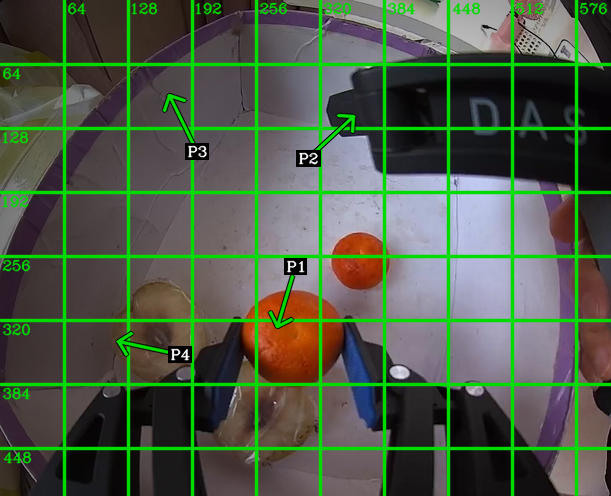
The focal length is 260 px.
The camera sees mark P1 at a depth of 0.10 m.
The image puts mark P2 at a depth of 0.09 m.
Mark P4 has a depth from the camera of 0.12 m.
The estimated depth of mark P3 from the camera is 0.13 m.
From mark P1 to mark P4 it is 0.11 m.
